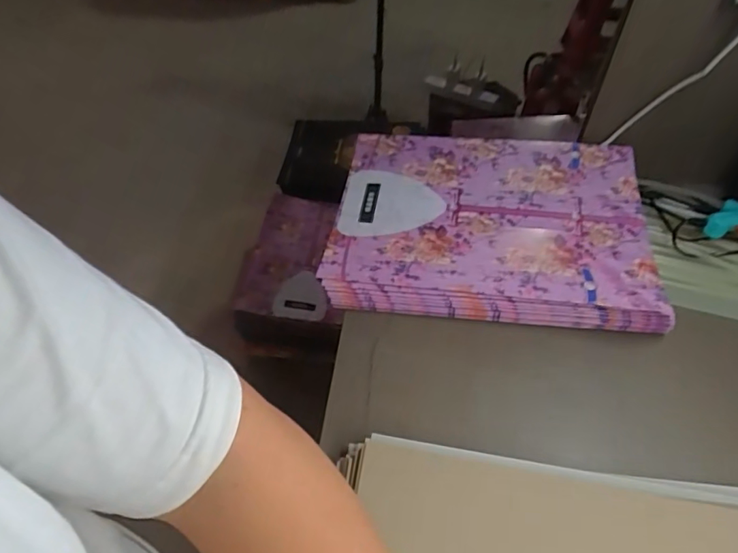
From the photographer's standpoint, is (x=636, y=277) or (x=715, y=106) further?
(x=715, y=106)

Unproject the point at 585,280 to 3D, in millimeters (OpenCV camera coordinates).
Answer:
(250, 4, 595)

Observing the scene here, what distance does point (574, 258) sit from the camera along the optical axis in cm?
62.1

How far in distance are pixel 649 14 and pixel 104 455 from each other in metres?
0.716

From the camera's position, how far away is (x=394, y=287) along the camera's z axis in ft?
2.001

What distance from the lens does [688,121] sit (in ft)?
2.243

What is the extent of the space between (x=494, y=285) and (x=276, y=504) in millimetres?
405

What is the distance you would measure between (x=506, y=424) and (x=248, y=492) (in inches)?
13.85

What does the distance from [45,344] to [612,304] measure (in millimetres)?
540

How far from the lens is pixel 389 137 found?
2.597ft

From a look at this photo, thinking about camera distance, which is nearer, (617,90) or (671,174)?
(617,90)

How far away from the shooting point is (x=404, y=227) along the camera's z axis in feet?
2.233

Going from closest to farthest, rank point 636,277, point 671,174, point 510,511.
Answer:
point 510,511
point 636,277
point 671,174

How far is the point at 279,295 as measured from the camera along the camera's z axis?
1.258m

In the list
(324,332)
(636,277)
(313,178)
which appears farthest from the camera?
(313,178)

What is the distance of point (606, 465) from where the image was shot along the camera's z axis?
20.08 inches

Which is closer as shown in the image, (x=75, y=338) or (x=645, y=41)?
(x=75, y=338)

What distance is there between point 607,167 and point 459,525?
20.54 inches

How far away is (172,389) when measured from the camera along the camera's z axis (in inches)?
9.22

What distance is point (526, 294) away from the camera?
1.928 feet

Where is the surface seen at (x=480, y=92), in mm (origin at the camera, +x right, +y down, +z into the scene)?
(356, -590, 1650)

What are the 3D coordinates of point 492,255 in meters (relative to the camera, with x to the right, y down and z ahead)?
(0.151, -0.025, 0.631)

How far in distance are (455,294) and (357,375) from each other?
14.8cm
